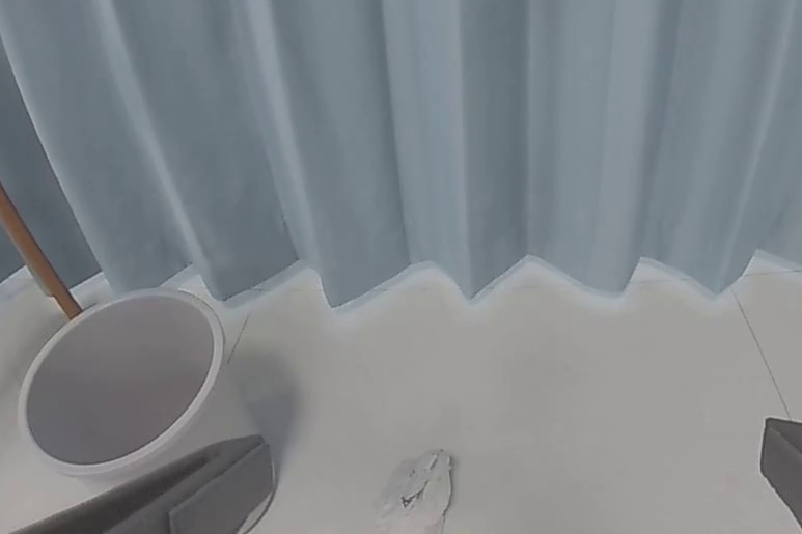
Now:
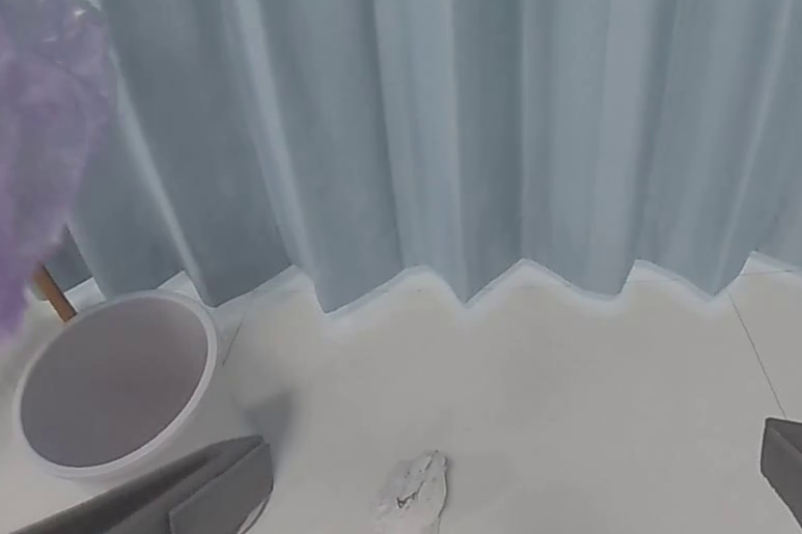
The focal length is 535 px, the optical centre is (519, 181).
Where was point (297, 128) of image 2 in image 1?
[304, 125]
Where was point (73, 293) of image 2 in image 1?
[80, 289]
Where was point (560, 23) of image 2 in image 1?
[568, 22]
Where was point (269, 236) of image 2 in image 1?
[277, 231]
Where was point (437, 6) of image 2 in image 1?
[445, 5]
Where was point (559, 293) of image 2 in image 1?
[564, 290]
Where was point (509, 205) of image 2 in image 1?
[516, 203]
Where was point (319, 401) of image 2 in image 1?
[324, 398]
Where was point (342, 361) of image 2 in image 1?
[348, 357]
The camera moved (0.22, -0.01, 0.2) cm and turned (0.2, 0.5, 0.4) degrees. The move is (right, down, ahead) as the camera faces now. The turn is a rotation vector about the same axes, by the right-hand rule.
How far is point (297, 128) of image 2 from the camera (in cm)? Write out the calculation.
Match in image 1: (304, 125)
Lens distortion: too large to triangulate
Estimated depth: about 62.0 cm
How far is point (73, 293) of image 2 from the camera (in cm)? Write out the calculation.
Match in image 1: (80, 289)
Lens distortion: too large to triangulate
Estimated depth: about 79.5 cm
